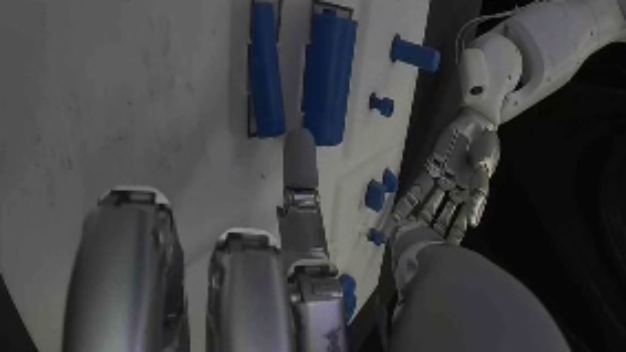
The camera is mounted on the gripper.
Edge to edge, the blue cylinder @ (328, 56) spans 2.6 cm.
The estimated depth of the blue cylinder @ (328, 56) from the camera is 15.2 cm.
